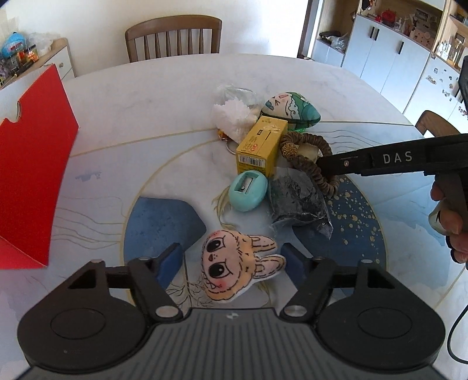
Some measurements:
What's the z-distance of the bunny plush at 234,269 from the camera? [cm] About 12.3 centimetres from the camera.
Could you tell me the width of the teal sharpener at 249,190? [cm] The teal sharpener at 249,190: about 2.9 centimetres.
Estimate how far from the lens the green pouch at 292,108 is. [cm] Roughly 23.4 centimetres from the viewpoint.
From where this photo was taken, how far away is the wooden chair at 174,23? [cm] Close to 75.1 centimetres.
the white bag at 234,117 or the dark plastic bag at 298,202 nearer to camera The dark plastic bag.
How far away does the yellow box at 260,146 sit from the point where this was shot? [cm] It's 19.7 centimetres away.
